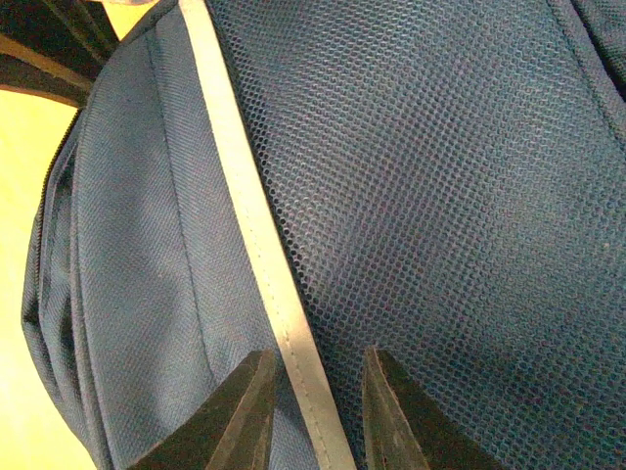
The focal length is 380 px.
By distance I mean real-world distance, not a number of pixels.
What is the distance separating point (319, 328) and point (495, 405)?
55 millimetres

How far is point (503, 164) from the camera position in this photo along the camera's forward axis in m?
0.111

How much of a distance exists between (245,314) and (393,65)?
0.306ft

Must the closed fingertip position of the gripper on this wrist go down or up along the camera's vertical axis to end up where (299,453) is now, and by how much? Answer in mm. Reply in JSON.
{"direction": "down", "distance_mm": 31}

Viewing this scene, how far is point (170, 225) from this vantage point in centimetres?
14.7

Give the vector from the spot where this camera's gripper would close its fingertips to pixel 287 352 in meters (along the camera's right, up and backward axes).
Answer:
(-0.009, -0.002, -0.019)

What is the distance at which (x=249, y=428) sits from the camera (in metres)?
0.064

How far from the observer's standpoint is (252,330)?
0.409 feet

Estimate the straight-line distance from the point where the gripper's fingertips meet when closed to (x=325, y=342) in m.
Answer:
0.022

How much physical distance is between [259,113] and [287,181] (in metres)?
0.027

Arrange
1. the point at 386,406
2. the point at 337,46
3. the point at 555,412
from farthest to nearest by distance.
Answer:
the point at 337,46, the point at 555,412, the point at 386,406

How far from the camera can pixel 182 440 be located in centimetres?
5.4

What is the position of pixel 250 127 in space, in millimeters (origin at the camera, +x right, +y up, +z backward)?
(-22, 37, -133)

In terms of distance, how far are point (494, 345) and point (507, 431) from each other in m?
0.023

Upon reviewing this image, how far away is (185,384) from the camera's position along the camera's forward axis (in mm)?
133

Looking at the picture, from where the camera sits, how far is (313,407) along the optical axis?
11.2 centimetres

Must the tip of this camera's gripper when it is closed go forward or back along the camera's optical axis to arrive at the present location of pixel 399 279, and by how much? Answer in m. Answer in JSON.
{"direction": "forward", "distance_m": 0.022}

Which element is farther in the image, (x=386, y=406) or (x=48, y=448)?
(x=48, y=448)

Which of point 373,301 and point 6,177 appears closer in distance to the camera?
point 373,301

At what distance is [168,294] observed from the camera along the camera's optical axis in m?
0.142

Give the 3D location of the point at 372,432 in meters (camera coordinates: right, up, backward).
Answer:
(0.012, -0.041, -0.080)

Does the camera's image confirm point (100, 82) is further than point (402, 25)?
Yes

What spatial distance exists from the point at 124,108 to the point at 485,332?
0.151m

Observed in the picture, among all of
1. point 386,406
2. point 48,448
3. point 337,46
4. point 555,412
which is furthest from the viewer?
point 48,448

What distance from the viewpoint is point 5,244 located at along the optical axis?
25.1 cm

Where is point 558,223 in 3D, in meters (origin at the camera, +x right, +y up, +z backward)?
(0.072, 0.003, -0.111)

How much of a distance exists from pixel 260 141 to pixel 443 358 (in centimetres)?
9.1
